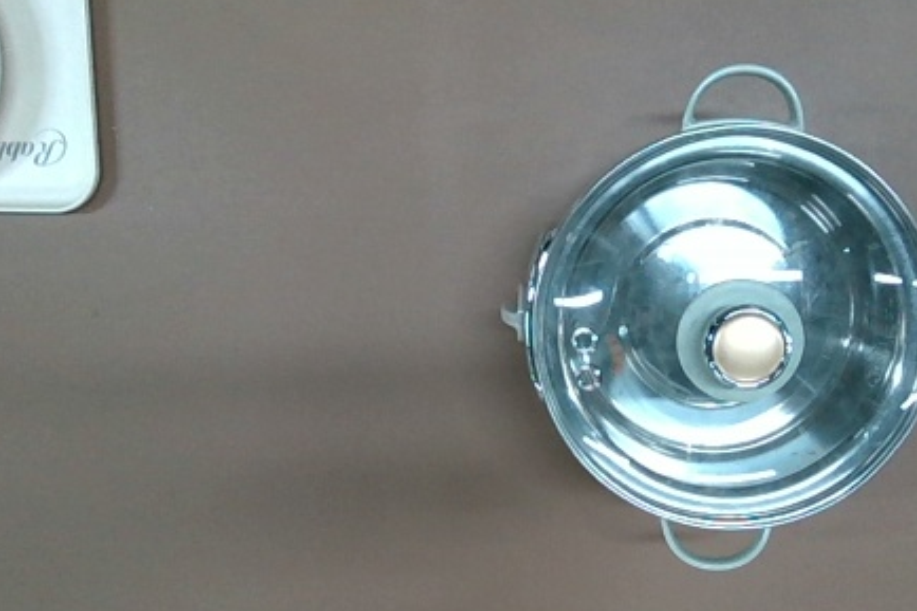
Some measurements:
Taking x to grow rightward, would the offset dx = x_object - x_centre for the pot at column 725, row 320 be negative or positive? Format: JSON Answer: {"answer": "positive"}
If you ran np.fliplr on the photo, which side would the pot at column 725, row 320 appear on, right or left? Format: JSON Answer: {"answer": "left"}
